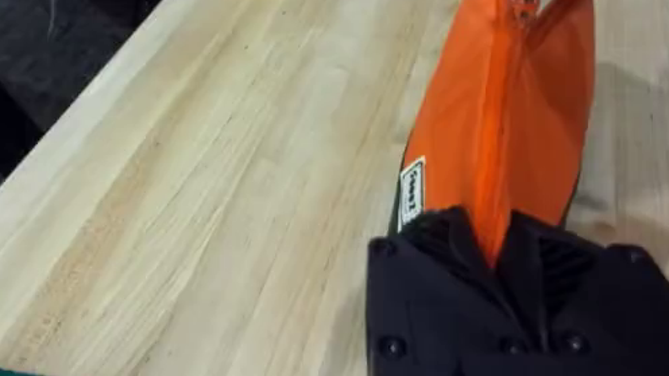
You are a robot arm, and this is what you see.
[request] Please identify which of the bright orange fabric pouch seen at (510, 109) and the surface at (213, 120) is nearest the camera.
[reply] bright orange fabric pouch seen at (510, 109)
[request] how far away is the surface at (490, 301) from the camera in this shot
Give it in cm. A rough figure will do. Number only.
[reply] 12
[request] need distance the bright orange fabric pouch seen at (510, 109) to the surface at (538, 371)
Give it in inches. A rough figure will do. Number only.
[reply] 4
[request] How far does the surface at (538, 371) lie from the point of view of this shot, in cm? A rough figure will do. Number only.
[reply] 9
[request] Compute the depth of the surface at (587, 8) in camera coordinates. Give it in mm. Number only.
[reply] 228
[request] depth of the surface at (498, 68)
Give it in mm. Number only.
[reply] 177
